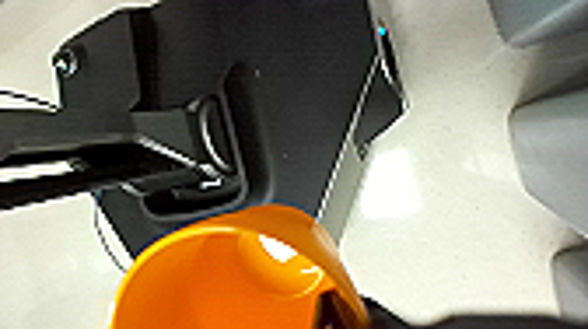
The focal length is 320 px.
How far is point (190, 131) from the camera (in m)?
0.41
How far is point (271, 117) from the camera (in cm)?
47.3
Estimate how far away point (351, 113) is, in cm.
43.4
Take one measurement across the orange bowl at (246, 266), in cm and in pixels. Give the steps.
Real size: about 8.5 cm
Edges: (131, 266), (341, 266)
Apparent size = 341 - 131 = 210 px
